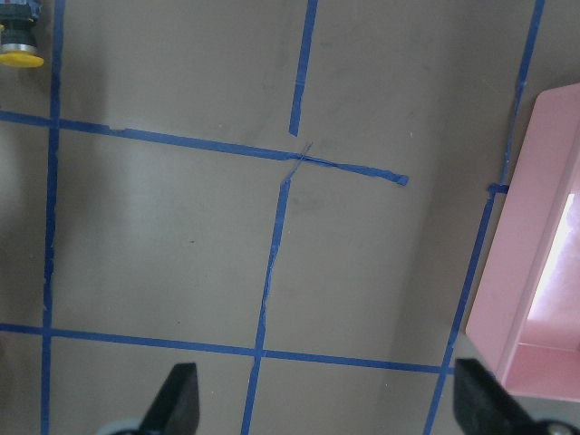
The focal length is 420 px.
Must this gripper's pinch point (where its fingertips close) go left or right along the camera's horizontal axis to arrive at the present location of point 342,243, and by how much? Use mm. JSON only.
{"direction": "right", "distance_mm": 46}

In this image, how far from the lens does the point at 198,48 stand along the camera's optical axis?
419mm

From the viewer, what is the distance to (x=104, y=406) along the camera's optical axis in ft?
1.659

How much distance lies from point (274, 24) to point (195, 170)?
16.9 centimetres

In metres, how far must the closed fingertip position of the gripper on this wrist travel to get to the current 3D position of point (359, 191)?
0.324

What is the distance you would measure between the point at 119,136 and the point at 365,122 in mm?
258

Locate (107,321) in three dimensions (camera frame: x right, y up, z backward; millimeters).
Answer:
(-210, -117, -480)

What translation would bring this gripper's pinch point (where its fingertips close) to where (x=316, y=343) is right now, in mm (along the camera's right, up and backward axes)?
(19, -93, -346)

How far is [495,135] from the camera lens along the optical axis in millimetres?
462

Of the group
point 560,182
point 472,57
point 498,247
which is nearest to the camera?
point 560,182

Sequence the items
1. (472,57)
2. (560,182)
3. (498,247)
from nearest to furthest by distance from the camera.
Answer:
(560,182) → (472,57) → (498,247)

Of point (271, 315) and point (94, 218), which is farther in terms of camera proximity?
point (271, 315)

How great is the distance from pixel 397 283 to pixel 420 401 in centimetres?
16.8

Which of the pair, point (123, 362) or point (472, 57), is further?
point (123, 362)

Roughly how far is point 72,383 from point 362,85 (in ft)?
1.558

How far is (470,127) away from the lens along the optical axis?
458 mm

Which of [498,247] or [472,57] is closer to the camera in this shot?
[472,57]

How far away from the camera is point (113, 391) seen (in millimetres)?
502

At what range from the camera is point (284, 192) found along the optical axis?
460 mm

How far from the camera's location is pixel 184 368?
0.460 feet

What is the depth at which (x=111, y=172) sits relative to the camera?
441 millimetres

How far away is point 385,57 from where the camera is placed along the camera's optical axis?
1.425 feet

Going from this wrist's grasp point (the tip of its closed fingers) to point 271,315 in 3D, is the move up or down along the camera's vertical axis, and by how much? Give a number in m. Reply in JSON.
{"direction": "down", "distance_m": 0.056}

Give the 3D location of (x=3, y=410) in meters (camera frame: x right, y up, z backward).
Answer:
(-0.343, -0.228, -0.497)

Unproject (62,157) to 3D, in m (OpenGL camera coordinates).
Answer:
(-0.237, 0.064, -0.434)

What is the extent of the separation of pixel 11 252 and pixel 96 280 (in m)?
0.093

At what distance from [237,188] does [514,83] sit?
0.317 meters
